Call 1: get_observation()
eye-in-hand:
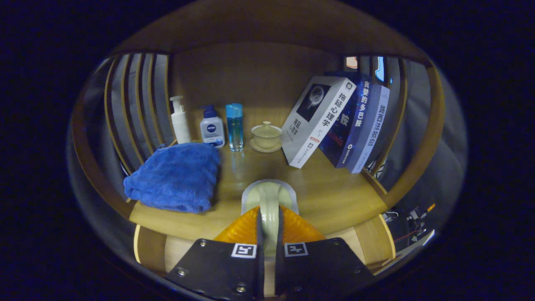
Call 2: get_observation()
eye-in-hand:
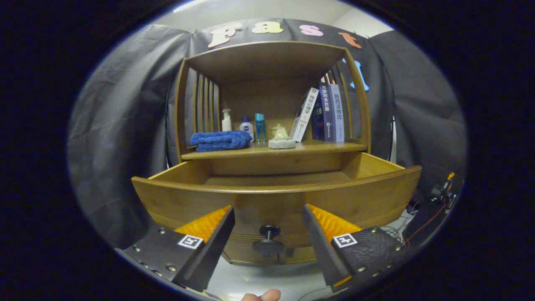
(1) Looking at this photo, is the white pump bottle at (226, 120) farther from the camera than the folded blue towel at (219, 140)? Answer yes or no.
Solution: Yes.
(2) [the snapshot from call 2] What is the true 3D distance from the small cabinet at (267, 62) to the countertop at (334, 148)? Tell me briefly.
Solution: Somewhere around 17.3 inches.
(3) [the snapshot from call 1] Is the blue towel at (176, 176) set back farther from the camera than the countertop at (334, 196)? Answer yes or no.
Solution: No.
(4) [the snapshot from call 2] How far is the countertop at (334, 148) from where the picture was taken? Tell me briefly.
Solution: Approximately 13.0 inches.
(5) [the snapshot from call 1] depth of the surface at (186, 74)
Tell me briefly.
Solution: The depth is 10.6 inches.
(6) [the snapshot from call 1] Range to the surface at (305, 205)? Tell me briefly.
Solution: Maybe 8.7 inches.
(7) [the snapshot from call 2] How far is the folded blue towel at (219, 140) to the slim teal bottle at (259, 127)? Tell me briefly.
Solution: It's about 9.7 inches.
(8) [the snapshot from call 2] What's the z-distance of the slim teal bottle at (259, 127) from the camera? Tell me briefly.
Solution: The camera is 22.8 inches from the slim teal bottle at (259, 127).
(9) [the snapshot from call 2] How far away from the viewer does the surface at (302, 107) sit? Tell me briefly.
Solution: It's 20.9 inches away.
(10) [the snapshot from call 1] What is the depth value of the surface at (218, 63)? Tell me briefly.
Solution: 10.7 inches from the camera.
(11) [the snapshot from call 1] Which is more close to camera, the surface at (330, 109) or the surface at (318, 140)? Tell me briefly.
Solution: The surface at (330, 109), by the look of it.
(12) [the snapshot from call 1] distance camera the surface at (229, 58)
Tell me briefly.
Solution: The surface at (229, 58) sits about 10.5 inches away.
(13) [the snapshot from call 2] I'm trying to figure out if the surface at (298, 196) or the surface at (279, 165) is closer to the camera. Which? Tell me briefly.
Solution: The surface at (298, 196), by the look of it.
